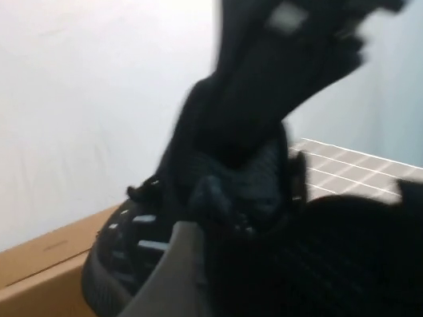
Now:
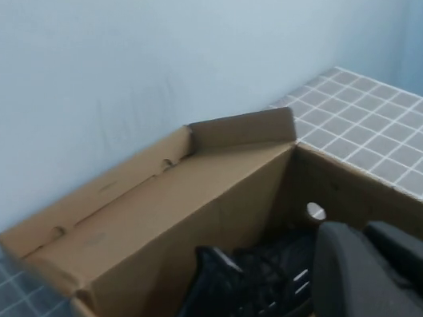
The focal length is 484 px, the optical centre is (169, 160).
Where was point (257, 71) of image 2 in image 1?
hidden
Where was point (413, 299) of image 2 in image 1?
on the gripper
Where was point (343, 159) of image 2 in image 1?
hidden
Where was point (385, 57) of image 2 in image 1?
[357, 127]
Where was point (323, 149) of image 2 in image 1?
hidden
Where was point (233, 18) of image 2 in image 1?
[172, 68]
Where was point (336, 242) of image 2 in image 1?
on the gripper
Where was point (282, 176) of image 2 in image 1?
hidden
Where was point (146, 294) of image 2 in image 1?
out of view
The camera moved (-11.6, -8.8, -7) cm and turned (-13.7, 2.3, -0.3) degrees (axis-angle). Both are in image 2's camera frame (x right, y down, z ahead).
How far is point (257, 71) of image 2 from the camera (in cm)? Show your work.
In image 1: hidden, so can't triangulate
Depth ≈ 82.5 cm
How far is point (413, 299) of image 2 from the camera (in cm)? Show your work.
In image 1: it moves with the camera, so can't triangulate
Depth ≈ 7.7 cm
